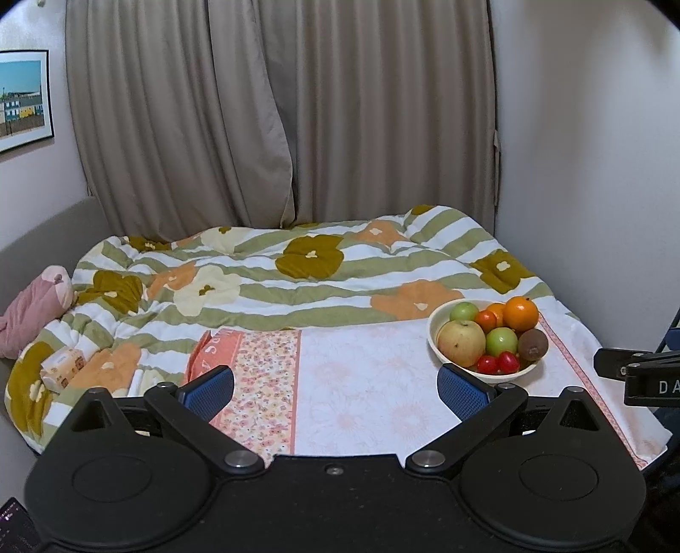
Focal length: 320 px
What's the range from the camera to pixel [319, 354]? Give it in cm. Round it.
Around 51 cm
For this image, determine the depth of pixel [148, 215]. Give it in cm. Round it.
Around 144 cm
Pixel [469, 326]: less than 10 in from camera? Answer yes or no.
No
